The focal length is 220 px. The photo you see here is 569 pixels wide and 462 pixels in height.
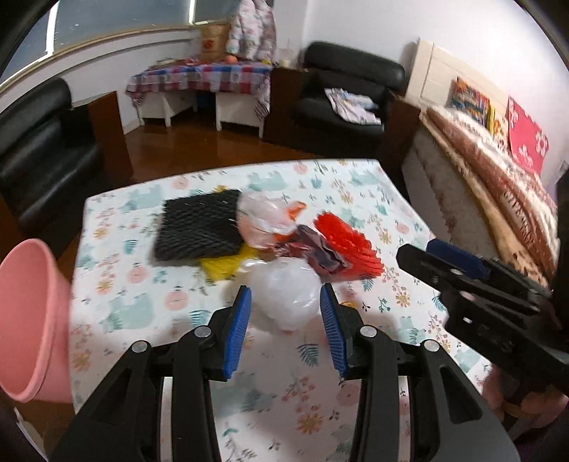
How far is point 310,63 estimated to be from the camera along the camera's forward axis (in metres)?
1.33

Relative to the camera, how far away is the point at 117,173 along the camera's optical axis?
2.912 ft

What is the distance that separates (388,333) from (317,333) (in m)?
0.08

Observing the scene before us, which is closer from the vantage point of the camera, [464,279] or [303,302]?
[464,279]

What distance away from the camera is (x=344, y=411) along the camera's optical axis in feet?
0.45

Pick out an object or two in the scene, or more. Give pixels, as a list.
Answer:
- clear plastic bag [286,297]

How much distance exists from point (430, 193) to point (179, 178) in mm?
975

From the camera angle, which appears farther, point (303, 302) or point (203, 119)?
point (203, 119)

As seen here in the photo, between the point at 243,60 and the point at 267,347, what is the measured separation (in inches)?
75.49

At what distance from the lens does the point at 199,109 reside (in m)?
1.81

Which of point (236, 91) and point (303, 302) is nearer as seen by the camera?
point (303, 302)

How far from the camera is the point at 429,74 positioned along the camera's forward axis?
1.09m

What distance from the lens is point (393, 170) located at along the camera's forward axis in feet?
4.12

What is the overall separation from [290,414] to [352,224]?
0.24 meters

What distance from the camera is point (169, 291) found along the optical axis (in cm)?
19.4

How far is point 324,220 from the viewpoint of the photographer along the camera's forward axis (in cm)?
19.6

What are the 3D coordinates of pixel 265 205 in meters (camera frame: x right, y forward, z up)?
(-0.017, 0.189, 0.024)

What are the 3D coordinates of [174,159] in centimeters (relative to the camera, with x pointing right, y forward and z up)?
(-71.0, 121.1, 47.7)
